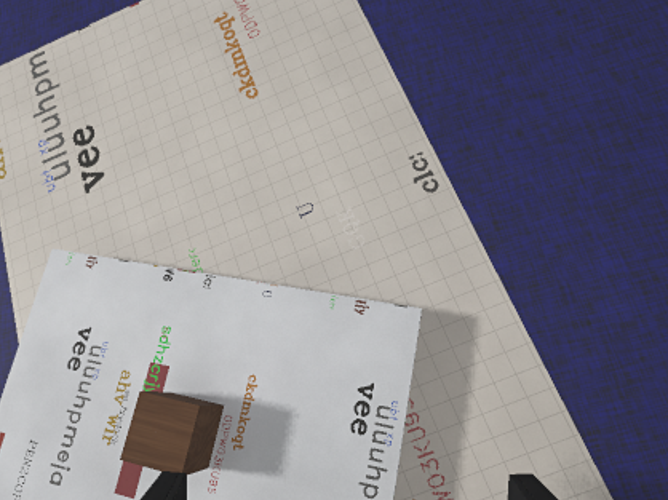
Of the cube @ (171, 432) and the book @ (232, 352), nearest the camera position is the cube.
Point (508, 357) lies at roughly 10.1 in from the camera.
Between point (211, 85) and point (93, 430), the lens is nearest to point (93, 430).
Along the camera's viewing axis, point (616, 388) is 9.6 in out.
